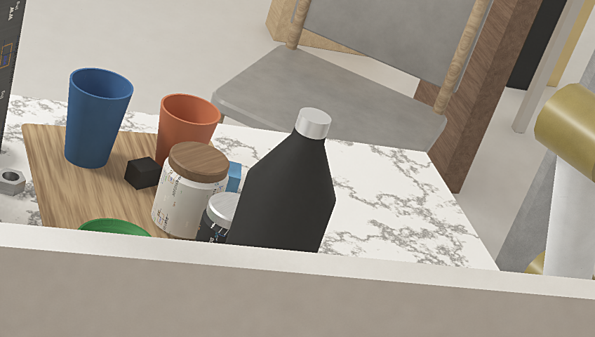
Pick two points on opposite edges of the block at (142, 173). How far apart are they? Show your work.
True size ≈ 3.9 cm
Opposite edges: (139, 158), (146, 187)
Apparent size = sqrt((146 - 139)^2 + (187 - 158)^2) = 30 px
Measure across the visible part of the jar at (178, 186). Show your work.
True size ≈ 6.6 cm
Opposite edges: (159, 181), (210, 196)
Apparent size = sqrt((210 - 159)^2 + (196 - 181)^2) = 53 px
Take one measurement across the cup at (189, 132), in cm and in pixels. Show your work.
True size ≈ 7.1 cm
Opposite edges: (158, 129), (212, 135)
Apparent size = sqrt((212 - 158)^2 + (135 - 129)^2) = 54 px
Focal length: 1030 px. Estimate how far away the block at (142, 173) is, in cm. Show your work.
Distance from the camera = focal length * true size / apparent size = 1030 * 3.9 / 30 = 133.9 cm
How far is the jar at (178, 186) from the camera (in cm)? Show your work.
Distance from the camera = focal length * true size / apparent size = 1030 * 6.6 / 53 = 128.3 cm
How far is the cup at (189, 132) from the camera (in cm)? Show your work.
Distance from the camera = focal length * true size / apparent size = 1030 * 7.1 / 54 = 135.4 cm
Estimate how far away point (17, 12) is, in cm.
106.4
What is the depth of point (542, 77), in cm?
348.1
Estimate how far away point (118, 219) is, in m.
1.225
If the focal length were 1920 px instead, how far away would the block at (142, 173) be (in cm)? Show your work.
Distance from the camera = focal length * true size / apparent size = 1920 * 3.9 / 30 = 249.6 cm
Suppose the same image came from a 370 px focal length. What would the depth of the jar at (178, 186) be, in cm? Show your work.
Distance from the camera = focal length * true size / apparent size = 370 * 6.6 / 53 = 46.1 cm
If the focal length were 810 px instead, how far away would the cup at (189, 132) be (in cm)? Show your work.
Distance from the camera = focal length * true size / apparent size = 810 * 7.1 / 54 = 106.5 cm
